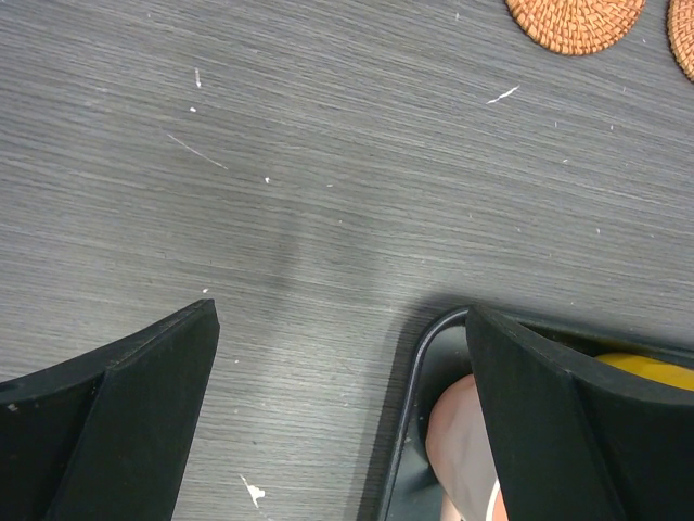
Between the surface at x=600, y=264 and the surface at x=543, y=356, the one lying at greater depth is the surface at x=600, y=264.
From the viewpoint of this photo, the surface at x=672, y=256 is 30.3 cm away.
Between the surface at x=502, y=434 and the surface at x=383, y=81, the one that comes first in depth is the surface at x=502, y=434.
